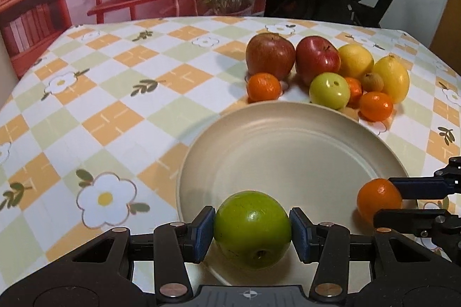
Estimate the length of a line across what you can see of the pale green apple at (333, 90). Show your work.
Physical size ≈ 4.5 cm
Edges: (310, 84), (350, 96)
Apparent size = sqrt((350 - 310)^2 + (96 - 84)^2) = 42 px
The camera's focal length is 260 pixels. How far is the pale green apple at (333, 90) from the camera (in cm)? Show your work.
Depth = focal length * physical size / apparent size = 260 * 4.5 / 42 = 27.9 cm
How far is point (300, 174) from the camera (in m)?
0.22
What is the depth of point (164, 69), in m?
0.33
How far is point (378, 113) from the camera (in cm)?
27.7
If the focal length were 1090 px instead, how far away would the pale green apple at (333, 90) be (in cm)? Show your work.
Depth = focal length * physical size / apparent size = 1090 * 4.5 / 42 = 116.8 cm
